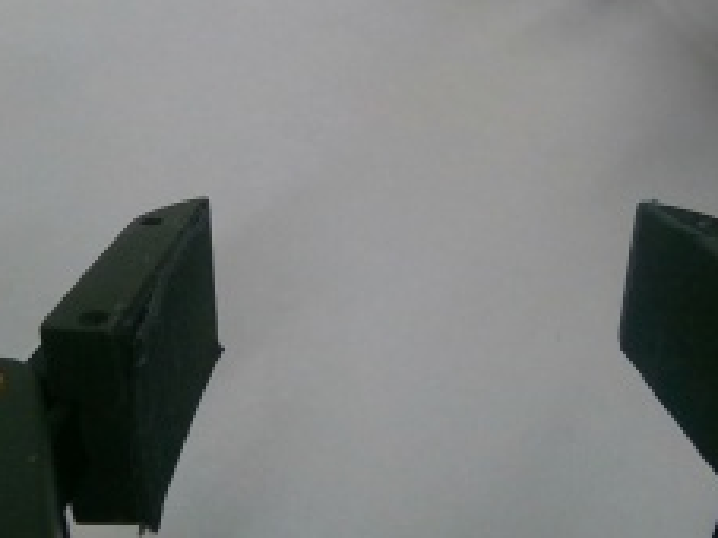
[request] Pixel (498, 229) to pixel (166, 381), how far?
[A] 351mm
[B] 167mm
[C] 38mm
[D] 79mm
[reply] [B] 167mm
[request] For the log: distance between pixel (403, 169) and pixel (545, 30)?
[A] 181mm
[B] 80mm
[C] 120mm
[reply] [C] 120mm
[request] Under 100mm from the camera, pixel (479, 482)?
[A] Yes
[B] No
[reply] [B] No
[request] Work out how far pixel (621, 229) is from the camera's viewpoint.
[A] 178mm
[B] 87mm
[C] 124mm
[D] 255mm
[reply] [D] 255mm
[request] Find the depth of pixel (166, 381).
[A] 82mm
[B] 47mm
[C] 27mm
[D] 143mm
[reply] [A] 82mm
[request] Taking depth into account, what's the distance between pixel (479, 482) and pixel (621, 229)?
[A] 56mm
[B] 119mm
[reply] [B] 119mm
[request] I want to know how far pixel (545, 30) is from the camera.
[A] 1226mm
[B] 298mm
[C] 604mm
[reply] [B] 298mm
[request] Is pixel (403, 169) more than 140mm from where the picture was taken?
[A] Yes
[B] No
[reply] [A] Yes
